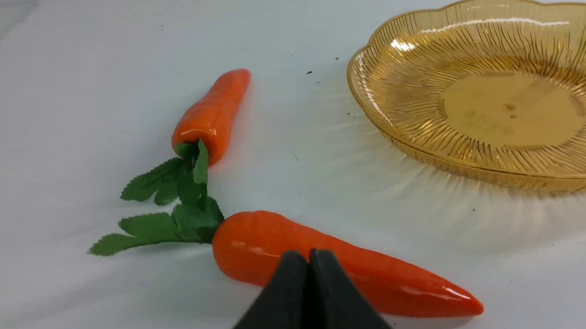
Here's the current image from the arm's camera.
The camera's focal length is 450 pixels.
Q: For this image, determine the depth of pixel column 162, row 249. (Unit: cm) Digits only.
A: 28.6
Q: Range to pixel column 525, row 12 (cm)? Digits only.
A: 39.3
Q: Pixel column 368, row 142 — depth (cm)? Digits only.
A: 34.9
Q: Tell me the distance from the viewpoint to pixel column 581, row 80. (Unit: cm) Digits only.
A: 36.9
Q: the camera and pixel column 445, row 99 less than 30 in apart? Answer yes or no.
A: Yes
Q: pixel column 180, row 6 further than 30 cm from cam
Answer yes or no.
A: Yes
